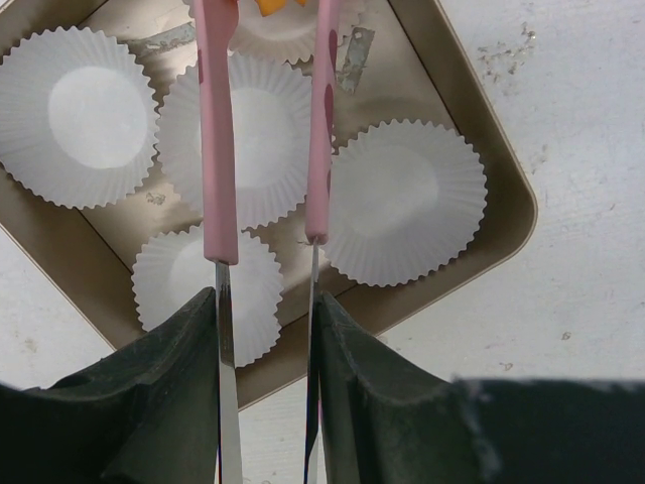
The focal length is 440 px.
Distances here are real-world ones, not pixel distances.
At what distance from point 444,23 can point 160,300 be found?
0.593ft

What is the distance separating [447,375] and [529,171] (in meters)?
0.13

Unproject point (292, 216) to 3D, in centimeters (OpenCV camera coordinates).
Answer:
(-1.6, -1.3, 22.9)

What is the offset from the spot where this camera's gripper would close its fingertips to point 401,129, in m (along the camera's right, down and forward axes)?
(0.053, -0.068, 0.048)

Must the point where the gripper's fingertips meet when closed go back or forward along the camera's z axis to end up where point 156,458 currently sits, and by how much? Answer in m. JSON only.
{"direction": "back", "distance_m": 0.077}

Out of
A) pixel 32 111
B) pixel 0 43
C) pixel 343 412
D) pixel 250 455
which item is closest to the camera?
pixel 343 412

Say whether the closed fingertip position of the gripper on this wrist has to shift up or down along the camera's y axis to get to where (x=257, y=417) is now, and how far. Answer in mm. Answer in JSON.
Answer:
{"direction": "down", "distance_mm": 93}

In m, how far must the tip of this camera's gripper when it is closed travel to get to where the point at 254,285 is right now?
0.07

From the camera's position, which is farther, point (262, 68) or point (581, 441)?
point (262, 68)

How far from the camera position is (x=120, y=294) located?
21.2 cm

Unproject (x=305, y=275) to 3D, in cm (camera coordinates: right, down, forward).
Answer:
(-1.0, 1.9, 24.0)

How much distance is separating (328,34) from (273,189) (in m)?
0.09

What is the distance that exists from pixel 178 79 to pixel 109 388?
148 mm

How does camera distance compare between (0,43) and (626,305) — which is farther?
(626,305)

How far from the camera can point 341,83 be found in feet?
0.68

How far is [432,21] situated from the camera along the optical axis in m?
0.16

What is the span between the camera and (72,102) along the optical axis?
203 millimetres

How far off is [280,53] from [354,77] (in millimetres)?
37

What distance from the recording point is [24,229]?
17.4 centimetres

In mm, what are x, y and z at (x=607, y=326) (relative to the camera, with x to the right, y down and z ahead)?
(164, 49, 265)

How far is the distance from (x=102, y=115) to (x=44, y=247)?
0.07 m

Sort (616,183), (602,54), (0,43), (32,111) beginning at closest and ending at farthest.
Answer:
(0,43) → (32,111) → (602,54) → (616,183)

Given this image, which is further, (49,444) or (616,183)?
(616,183)

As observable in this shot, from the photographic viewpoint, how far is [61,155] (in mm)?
206

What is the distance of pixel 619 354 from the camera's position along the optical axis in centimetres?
27.2

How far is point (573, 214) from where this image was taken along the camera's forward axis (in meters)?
0.24

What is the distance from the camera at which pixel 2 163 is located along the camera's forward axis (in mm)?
184
